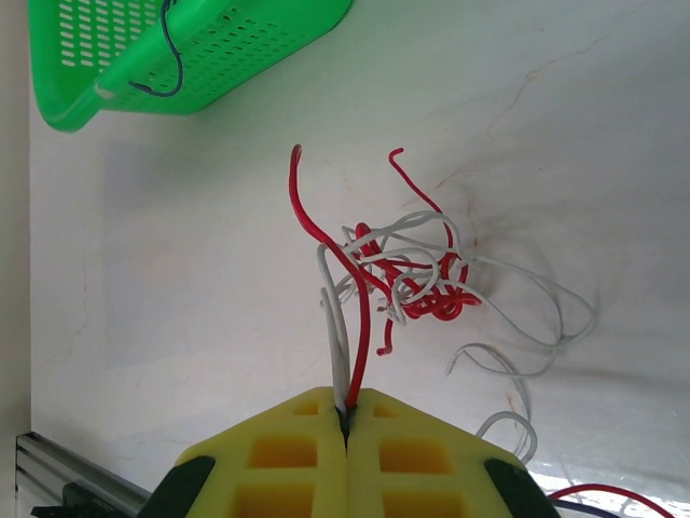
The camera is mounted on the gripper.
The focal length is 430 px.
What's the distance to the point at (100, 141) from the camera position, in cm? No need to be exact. Close to 46 cm.
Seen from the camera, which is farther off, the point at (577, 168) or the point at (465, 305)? It would be the point at (465, 305).
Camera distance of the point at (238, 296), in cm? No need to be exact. Estimated at 31 cm.
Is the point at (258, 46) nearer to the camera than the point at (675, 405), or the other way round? The point at (675, 405) is the nearer one.
